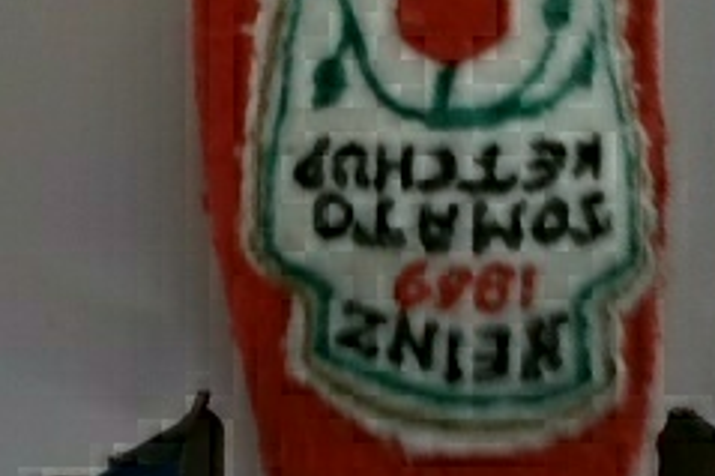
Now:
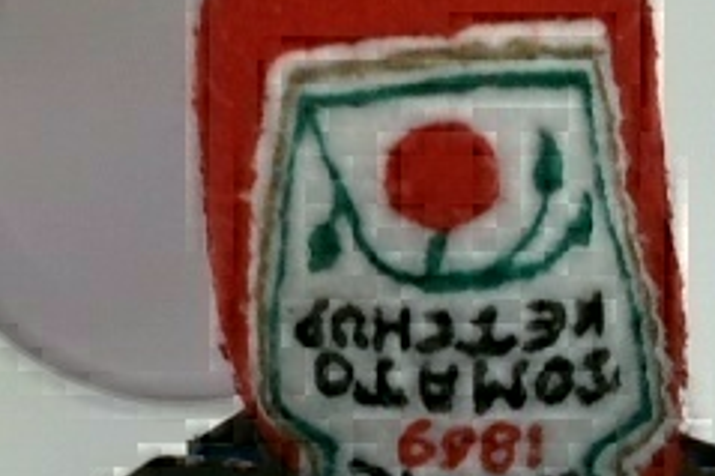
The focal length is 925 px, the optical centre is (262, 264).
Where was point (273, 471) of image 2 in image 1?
on the gripper
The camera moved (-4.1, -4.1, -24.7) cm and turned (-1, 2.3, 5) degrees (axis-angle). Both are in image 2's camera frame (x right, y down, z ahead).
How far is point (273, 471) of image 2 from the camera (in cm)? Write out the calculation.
Match in image 1: it moves with the camera, so can't triangulate
Depth ≈ 12.7 cm
